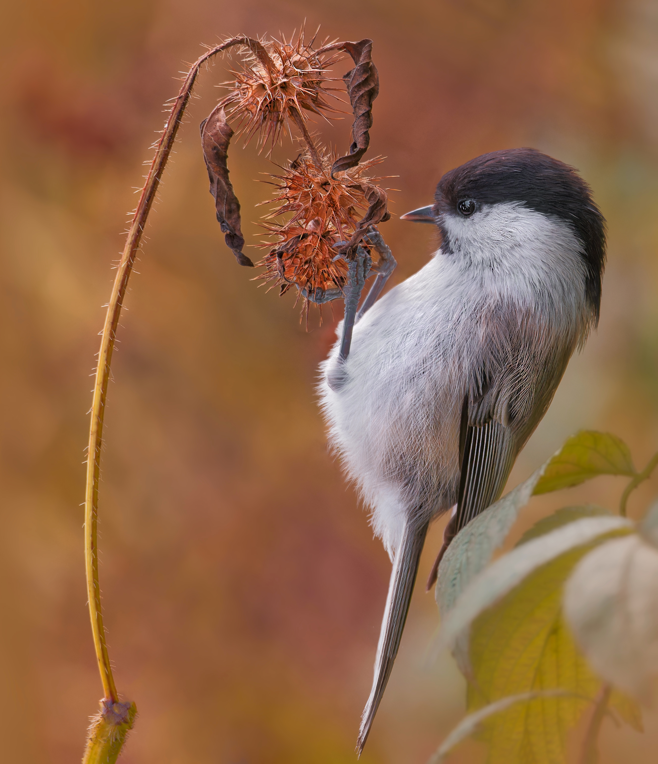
80 millimetres: is the small bird at (x=461, y=359) wider than that? True or false? false
How long is the small bird at (x=461, y=359) from one end to the other? Tell me briefly. I'd put the small bird at (x=461, y=359) at 115 millimetres.
Guess how far the small bird at (x=461, y=359) is from the lens. Tell me briefly. 159 millimetres, roughly.
